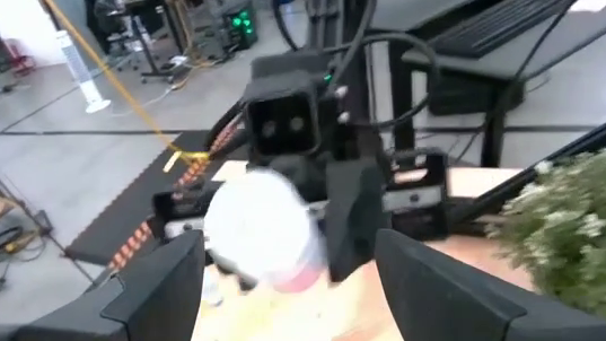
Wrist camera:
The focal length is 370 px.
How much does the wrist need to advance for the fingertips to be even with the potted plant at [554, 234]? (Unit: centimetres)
Roughly 20.8 centimetres.
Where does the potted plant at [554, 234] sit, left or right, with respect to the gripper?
I'm going with right.
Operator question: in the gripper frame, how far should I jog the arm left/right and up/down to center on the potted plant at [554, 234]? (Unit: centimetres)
It's 26.9 centimetres right and 10.7 centimetres down in the gripper's frame.
